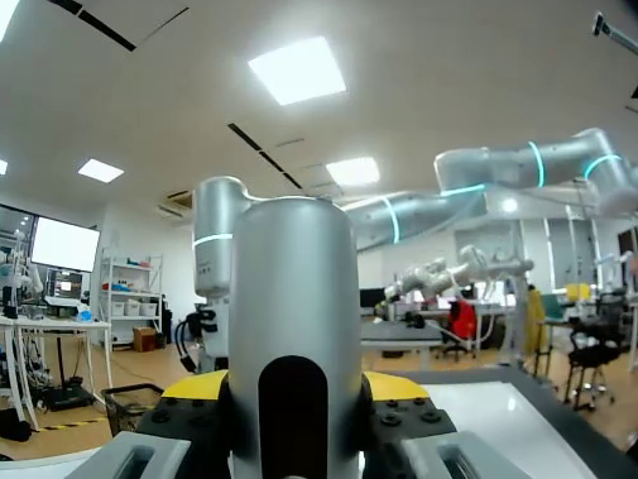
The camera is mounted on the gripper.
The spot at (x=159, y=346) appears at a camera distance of 378 centimeters.
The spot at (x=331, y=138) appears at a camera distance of 275 centimeters.
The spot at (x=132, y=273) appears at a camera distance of 405 centimeters.
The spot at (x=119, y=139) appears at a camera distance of 222 centimeters.
